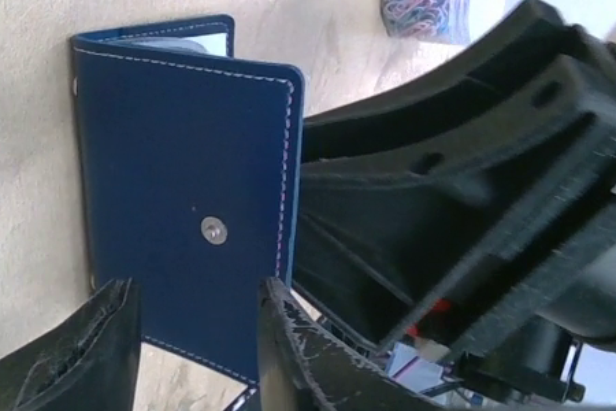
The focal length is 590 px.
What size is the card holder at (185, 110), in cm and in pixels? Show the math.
True size ≈ 12.6 cm
Opposite edges: (183, 21), (212, 367)
Size in the image = √((212 − 183)² + (367 − 21)²) = 347 px
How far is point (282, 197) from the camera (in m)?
0.159
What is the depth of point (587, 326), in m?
0.174
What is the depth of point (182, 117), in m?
0.165
